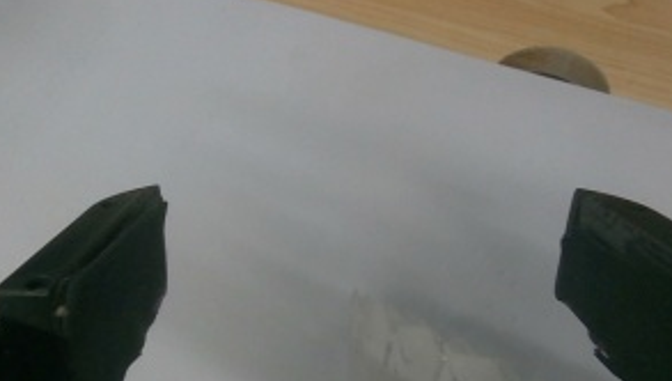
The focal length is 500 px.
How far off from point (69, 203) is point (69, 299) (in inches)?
6.07

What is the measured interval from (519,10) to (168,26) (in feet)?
0.572

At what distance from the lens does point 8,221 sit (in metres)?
0.195

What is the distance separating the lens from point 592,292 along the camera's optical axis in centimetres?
8.4

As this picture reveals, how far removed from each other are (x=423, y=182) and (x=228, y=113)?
0.087 metres

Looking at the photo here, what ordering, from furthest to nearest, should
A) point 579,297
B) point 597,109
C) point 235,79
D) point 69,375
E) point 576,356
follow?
point 235,79, point 597,109, point 576,356, point 579,297, point 69,375

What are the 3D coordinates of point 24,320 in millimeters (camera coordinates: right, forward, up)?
(-39, 60, -16)

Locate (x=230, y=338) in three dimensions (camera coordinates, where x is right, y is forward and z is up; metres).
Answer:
(-0.035, 0.164, -0.049)

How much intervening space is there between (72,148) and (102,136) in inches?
0.53

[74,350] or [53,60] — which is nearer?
[74,350]

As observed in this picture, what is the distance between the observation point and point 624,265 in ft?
0.255

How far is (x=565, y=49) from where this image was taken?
0.235 metres

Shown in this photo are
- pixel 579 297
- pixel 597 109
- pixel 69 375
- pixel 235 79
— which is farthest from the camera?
pixel 235 79

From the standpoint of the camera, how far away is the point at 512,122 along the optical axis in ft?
0.641

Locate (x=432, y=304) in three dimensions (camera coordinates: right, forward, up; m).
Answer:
(0.031, 0.163, -0.037)

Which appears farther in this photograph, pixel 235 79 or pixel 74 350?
pixel 235 79

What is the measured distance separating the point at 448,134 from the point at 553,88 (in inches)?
1.87

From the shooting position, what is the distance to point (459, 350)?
0.155m

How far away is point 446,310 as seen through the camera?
16.2 centimetres

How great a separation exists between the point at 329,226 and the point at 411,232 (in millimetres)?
29

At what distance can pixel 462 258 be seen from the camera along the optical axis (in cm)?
17.0

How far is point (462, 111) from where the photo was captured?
200mm
